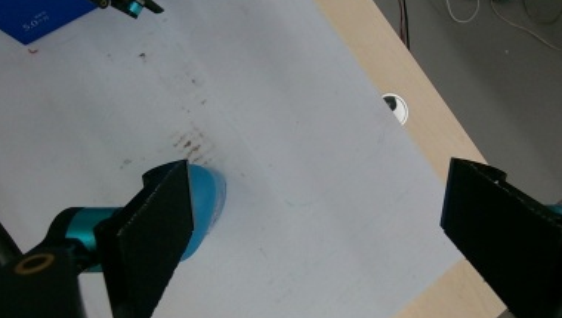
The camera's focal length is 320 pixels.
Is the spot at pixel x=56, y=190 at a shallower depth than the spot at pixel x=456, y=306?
yes
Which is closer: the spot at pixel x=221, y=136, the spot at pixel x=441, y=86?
spot at pixel x=221, y=136
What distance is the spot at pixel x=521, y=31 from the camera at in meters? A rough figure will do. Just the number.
1.29
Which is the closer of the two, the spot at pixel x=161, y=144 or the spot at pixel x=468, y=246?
spot at pixel x=468, y=246
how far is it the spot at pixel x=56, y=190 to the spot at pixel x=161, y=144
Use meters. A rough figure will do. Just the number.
0.14
